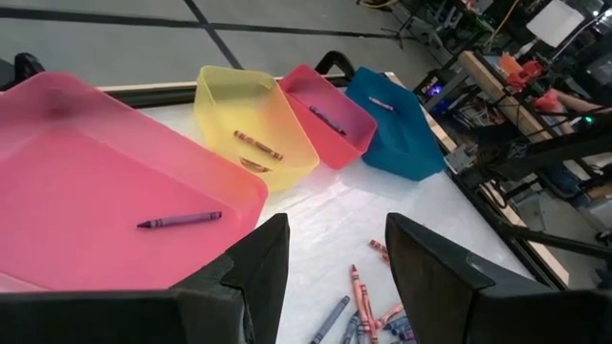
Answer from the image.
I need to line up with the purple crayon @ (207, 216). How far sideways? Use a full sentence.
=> Lining my fingers up with the purple crayon @ (207, 216) takes a sideways move of 13.6 centimeters left.
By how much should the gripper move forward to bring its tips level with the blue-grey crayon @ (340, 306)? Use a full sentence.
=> The remaining forward travel before the fingers are even with the blue-grey crayon @ (340, 306) is 23.0 centimeters.
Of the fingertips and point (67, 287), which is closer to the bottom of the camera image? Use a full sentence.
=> Point (67, 287) is nearer the bottom of the camera image than the fingertips.
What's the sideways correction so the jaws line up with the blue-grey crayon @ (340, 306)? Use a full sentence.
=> To be in line with the blue-grey crayon @ (340, 306), the fingertips should slide 3.2 centimeters right.
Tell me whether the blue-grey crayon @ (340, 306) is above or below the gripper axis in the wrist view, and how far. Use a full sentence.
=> In gripper coordinates, the vertical delta from the gripper's pointing axis to the blue-grey crayon @ (340, 306) is 24.9 centimeters down.
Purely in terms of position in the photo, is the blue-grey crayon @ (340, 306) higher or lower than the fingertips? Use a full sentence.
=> In the photo, the blue-grey crayon @ (340, 306) appears lower than the fingertips.
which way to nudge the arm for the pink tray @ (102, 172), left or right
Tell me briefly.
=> The pink tray @ (102, 172) lies to the gripper's left.
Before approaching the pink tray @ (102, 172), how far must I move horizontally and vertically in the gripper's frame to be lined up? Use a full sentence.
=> It's 24.4 centimeters left and 6.1 centimeters down in the gripper's frame.
